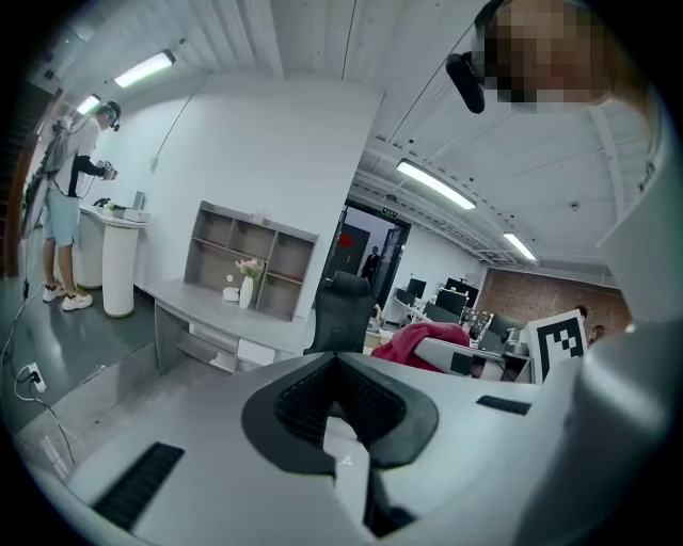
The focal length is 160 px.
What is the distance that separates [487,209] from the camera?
2.188m

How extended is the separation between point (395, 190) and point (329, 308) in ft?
8.604

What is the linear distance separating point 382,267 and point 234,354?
147.74 inches

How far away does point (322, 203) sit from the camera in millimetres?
1098

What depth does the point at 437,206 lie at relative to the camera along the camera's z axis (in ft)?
9.207

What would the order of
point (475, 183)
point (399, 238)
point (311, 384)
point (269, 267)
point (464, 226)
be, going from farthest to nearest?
point (399, 238), point (464, 226), point (475, 183), point (269, 267), point (311, 384)

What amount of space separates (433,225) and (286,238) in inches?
157.01

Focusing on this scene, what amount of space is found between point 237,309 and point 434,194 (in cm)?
342.7

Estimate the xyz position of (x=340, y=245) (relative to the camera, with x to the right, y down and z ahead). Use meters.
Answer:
(-0.013, -0.686, 4.024)

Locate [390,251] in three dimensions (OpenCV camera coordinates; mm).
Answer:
(1276, -573, 4107)

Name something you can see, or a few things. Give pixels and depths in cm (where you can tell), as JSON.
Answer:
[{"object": "person", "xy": [66, 219]}, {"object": "shelf", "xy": [284, 277], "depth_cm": 100.2}, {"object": "long grey desk", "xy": [231, 317], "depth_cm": 80.7}]

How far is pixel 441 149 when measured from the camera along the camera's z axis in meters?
1.353

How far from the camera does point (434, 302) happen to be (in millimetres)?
2742

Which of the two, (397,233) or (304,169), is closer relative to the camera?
(304,169)

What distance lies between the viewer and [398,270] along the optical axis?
3.936 m

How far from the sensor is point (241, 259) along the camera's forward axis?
1060 millimetres

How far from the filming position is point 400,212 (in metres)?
3.591

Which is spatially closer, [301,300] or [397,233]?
[301,300]
